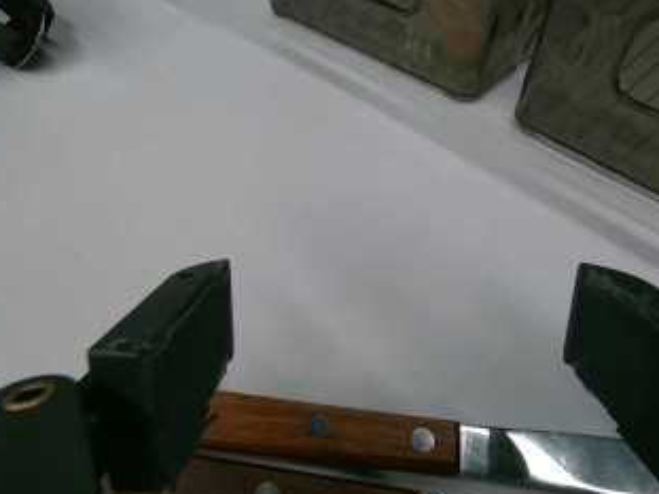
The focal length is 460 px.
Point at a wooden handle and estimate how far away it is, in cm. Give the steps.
Location: (329, 435)
Endpoints: (215, 420), (459, 450)
Apparent size = √((459 − 215)² + (450 − 420)²) = 246 px
True size ≈ 6.3 cm
Distance = focal length × true size / apparent size = 460 × 6.3 / 246 = 11.8 cm
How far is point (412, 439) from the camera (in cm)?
11.7
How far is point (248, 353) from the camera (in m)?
0.142
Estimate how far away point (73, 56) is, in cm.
25.9
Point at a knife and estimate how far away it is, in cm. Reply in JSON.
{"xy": [261, 427], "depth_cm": 11.9}
